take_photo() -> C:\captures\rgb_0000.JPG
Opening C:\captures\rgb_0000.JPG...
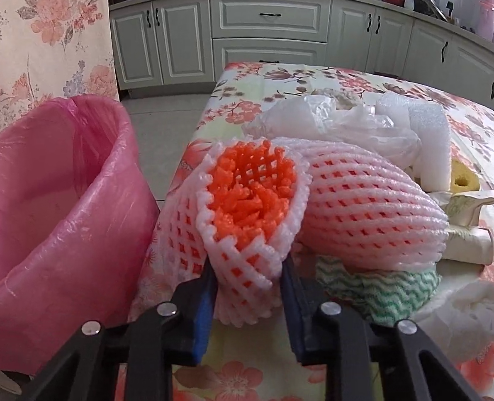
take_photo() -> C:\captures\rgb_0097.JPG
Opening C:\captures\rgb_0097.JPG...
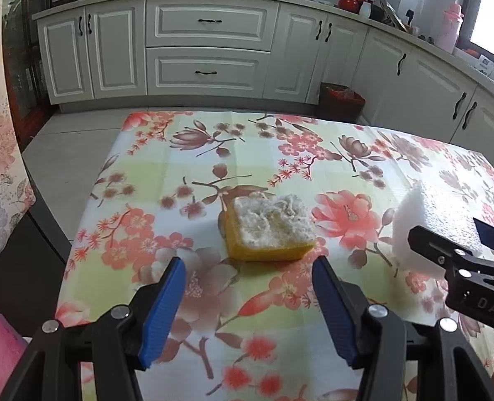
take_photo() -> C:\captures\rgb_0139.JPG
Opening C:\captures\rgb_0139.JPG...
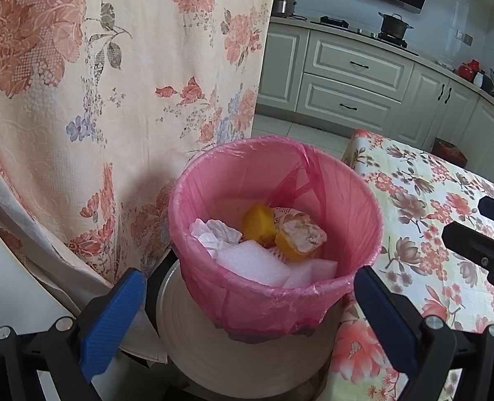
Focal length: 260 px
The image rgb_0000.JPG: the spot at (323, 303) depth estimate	0.082m
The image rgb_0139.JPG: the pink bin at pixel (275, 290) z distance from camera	0.185m
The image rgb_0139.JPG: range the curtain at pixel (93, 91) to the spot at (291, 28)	1.647m
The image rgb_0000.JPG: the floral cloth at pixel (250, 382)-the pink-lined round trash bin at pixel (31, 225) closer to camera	the floral cloth
